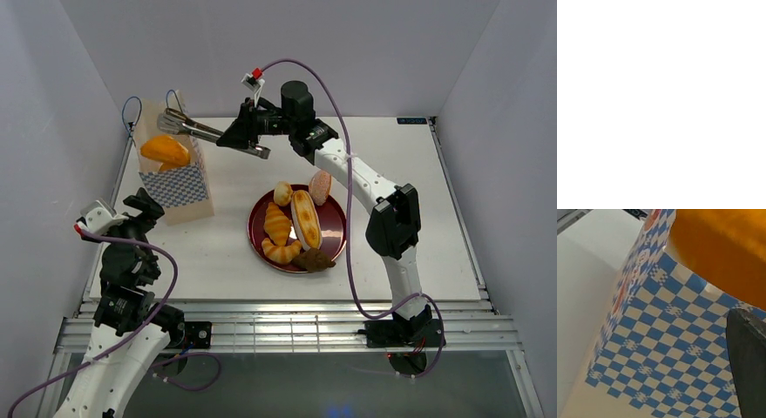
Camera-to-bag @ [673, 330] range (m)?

0.295 m

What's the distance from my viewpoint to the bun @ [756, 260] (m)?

0.281 m

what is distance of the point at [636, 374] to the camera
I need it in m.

0.344 m

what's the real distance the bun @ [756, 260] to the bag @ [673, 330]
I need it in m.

0.080 m

